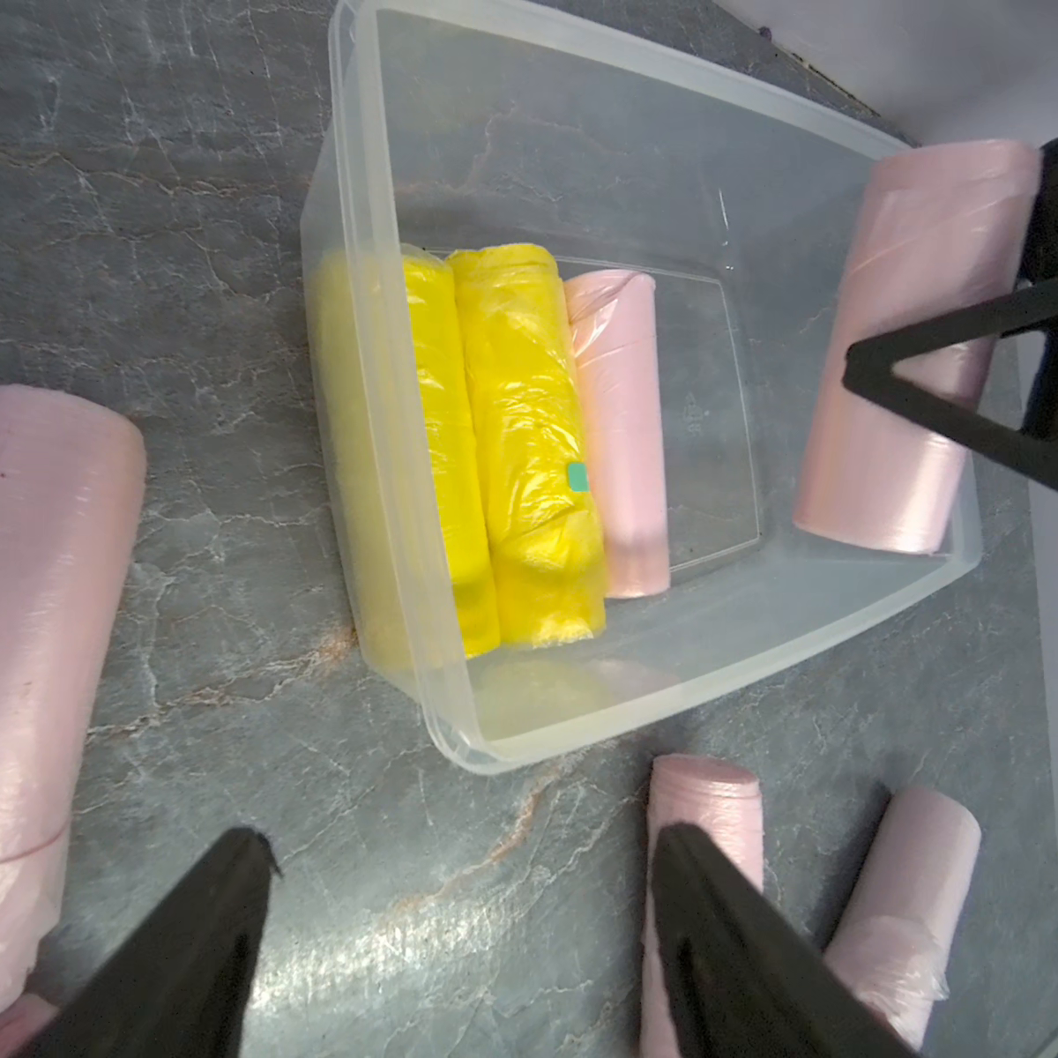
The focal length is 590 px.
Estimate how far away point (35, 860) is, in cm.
14.4
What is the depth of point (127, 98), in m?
0.21
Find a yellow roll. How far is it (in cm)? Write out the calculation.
Pixel: (511, 306)
Endpoints: (504, 247), (559, 642)
Apparent size = √((559 - 504)² + (642 - 247)²) = 399 px
Physical size ≈ 13.8 cm
Depth = focal length · physical size / apparent size = 590 · 13.8 / 399 = 20.4 cm
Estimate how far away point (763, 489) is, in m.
0.37
